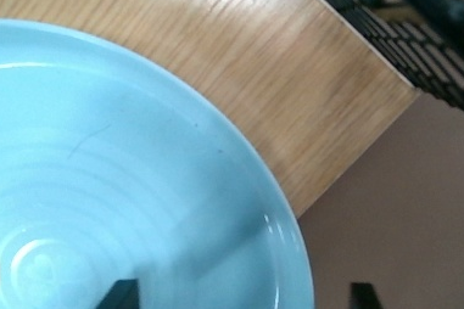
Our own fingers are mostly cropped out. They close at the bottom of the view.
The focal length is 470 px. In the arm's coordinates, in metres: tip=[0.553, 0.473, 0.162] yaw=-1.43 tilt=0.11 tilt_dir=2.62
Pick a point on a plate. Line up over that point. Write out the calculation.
Plate: at (57, 167)
Where the gripper would land: (248, 297)
Error right in the picture ≈ -0.063 m
Error up in the picture ≈ 0.049 m
Picture right, in the arm's axes = (cos(yaw), sin(yaw)) = (cos(-1.43), sin(-1.43)) = (0.140, -0.990)
Picture up, in the arm's axes = (-sin(yaw), cos(yaw)) = (0.990, 0.140)
Move = error right × picture right + error up × picture up = -0.063 × (0.140, -0.990) + 0.049 × (0.990, 0.140) = (0.040, 0.069) m
Goal = tip + move = (0.553, 0.473) + (0.040, 0.069) = (0.593, 0.542) m
Length of the move = √(0.040² + 0.069²) = 0.080 m
Lined up to begin with (within 0.02 m)? 0.080 ≥ 0.02, so no
